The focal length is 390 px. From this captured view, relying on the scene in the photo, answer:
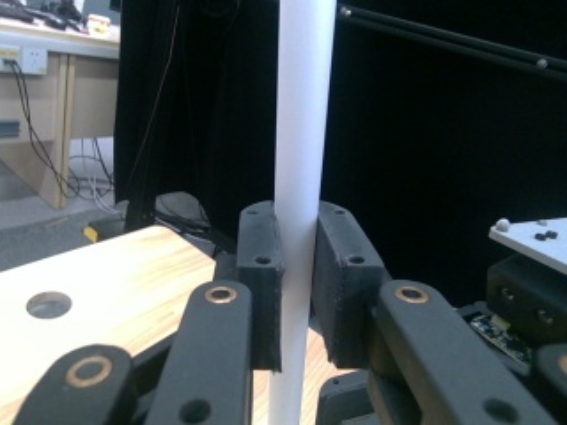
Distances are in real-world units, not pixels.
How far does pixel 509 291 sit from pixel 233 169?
1.351 m

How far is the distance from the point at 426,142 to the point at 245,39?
0.720m

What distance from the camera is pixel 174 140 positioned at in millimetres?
1542

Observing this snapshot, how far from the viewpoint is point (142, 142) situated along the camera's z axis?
1.423m

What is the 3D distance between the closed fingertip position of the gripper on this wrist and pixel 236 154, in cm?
138.5

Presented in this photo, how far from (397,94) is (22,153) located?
1.621 metres

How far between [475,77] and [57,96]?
139.0 cm

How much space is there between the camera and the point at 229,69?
1.406m

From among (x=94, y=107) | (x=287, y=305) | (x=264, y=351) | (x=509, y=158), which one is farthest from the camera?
(x=94, y=107)

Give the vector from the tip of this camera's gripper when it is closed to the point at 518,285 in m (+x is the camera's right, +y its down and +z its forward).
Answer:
(0.111, 0.028, 0.078)

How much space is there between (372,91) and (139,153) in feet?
2.897

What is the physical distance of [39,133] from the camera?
1397 mm

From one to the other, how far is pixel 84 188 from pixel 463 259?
1.659 meters

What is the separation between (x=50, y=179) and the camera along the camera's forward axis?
5.154ft

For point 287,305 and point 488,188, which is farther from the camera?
point 488,188

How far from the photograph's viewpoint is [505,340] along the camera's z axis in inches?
7.93

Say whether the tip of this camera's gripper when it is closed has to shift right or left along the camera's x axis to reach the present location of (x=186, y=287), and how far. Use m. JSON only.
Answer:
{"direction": "left", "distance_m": 0.141}

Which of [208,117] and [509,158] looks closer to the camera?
[509,158]

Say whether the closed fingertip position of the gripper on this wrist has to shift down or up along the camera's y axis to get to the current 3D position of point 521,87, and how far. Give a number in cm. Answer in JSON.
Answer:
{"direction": "up", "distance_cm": 28.9}

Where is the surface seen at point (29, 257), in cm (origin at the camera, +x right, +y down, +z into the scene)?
(-90.8, 16.2, 129.5)

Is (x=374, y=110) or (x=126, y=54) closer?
(x=374, y=110)

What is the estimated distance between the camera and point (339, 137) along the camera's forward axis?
117.7 centimetres

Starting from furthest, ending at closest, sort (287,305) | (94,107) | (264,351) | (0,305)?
1. (94,107)
2. (0,305)
3. (287,305)
4. (264,351)

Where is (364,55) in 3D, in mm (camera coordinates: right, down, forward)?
(218, -431, 1076)

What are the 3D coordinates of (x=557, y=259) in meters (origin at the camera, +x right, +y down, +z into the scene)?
(0.118, 0.020, 0.176)

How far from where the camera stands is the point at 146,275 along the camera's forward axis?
1.774 feet

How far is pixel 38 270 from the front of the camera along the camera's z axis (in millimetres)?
482
